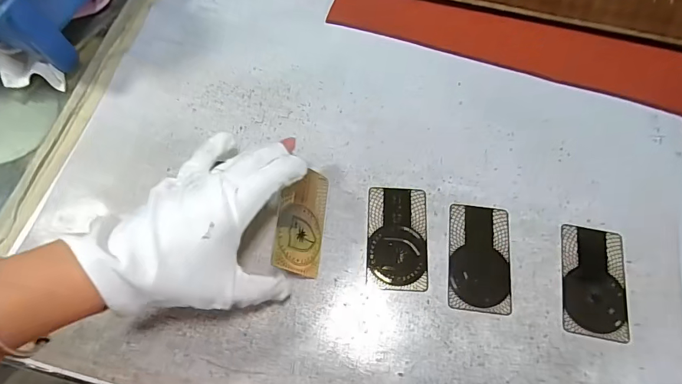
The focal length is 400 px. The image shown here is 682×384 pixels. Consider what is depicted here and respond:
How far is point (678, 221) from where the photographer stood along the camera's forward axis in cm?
33.5

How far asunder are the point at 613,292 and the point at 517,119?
0.166m

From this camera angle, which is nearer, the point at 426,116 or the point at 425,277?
the point at 425,277

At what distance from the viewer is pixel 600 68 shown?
1.588ft

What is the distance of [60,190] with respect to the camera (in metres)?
0.344

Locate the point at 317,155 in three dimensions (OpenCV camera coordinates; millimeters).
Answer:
(-21, -33, 357)

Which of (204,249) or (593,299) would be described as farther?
(593,299)

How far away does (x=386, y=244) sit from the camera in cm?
32.6

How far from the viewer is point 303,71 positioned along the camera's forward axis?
0.394 m

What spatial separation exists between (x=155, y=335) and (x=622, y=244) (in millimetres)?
375

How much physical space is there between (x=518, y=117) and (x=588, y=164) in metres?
0.073

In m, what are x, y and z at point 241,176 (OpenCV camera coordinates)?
(-0.068, -0.010, 0.274)

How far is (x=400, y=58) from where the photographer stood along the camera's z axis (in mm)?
397

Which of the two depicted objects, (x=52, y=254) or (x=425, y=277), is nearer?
(x=52, y=254)

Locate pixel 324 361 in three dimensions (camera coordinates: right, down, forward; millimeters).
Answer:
(-12, 123, 292)

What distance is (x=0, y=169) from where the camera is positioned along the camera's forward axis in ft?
1.161

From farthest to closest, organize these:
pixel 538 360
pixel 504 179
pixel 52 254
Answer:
pixel 504 179, pixel 538 360, pixel 52 254

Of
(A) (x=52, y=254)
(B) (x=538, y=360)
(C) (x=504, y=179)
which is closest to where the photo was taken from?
(A) (x=52, y=254)

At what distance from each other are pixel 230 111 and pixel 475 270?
258mm

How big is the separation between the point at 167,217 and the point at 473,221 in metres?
0.234

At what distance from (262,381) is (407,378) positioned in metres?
0.104

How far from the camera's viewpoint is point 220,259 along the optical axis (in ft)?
0.839

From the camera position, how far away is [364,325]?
30.1 cm
